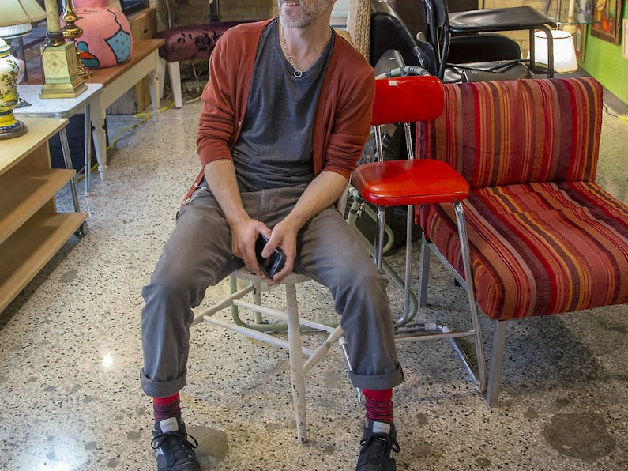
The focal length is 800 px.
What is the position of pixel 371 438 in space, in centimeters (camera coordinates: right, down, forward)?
(15, 53, 210)

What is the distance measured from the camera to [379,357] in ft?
6.64

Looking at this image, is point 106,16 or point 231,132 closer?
point 231,132

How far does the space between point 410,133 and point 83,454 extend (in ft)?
4.67

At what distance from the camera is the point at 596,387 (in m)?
2.52

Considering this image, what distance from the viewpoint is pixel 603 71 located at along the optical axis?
583 cm

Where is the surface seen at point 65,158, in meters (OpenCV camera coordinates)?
(-1.14, -0.35, 3.63)

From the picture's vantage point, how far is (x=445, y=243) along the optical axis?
99.6 inches

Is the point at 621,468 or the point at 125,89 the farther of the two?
the point at 125,89

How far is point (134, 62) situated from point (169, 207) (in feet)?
3.92

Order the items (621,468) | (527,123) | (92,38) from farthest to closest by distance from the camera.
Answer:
(92,38) → (527,123) → (621,468)

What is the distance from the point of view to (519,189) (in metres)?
2.78

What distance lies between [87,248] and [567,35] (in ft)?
11.6

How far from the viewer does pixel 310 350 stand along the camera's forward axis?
244 centimetres

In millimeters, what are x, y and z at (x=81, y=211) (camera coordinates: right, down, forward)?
(-1105, -115, 3767)

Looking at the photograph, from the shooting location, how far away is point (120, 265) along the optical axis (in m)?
3.30

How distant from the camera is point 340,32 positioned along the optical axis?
8.13 feet

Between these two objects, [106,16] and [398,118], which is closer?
[398,118]

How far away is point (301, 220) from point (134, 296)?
3.72ft

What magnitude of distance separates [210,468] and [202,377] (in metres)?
0.45

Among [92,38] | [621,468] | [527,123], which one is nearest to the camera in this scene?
[621,468]

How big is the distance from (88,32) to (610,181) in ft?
9.47

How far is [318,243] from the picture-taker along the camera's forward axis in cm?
215
